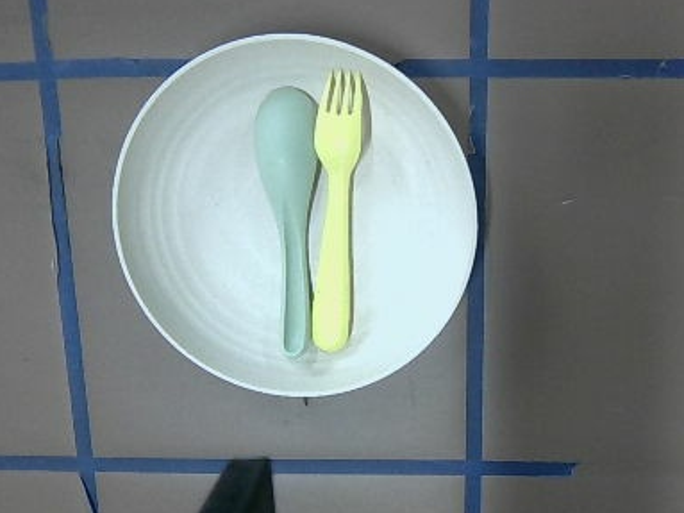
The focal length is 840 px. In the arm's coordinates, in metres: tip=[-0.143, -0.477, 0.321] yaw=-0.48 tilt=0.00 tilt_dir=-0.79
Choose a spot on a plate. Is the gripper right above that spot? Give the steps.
Plate: at (193, 233)
Going straight down, the gripper lands at: (494, 225)
Error right in the picture ≈ -0.171 m
Error up in the picture ≈ -0.001 m
Picture right, in the arm's axes = (cos(yaw), sin(yaw)) = (cos(-0.48), sin(-0.48)) = (0.887, -0.462)
Picture up, in the arm's axes = (-sin(yaw), cos(yaw)) = (0.462, 0.887)
Move = error right × picture right + error up × picture up = -0.171 × (0.887, -0.462) + (-0.001) × (0.462, 0.887) = (-0.152, 0.078) m
New position = tip + move = (-0.143, -0.477) + (-0.152, 0.078) = (-0.295, -0.399) m
Length of the move = √((-0.152)² + 0.078²) = 0.171 m
Lined up (within 0.02 m)? 0.171 ≥ 0.02, so no
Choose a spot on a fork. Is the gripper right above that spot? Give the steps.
Fork: at (333, 233)
Going straight down, the gripper lands at: (494, 225)
Error right in the picture ≈ -0.089 m
Error up in the picture ≈ -0.001 m
Picture right, in the arm's axes = (cos(yaw), sin(yaw)) = (cos(-0.48), sin(-0.48)) = (0.887, -0.462)
Picture up, in the arm's axes = (-sin(yaw), cos(yaw)) = (0.462, 0.887)
Move = error right × picture right + error up × picture up = -0.089 × (0.887, -0.462) + (-0.001) × (0.462, 0.887) = (-0.079, 0.040) m
New position = tip + move = (-0.143, -0.477) + (-0.079, 0.040) = (-0.222, -0.437) m
Length of the move = √((-0.079)² + 0.040²) = 0.089 m
Lined up (within 0.02 m)? 0.089 ≥ 0.02, so no
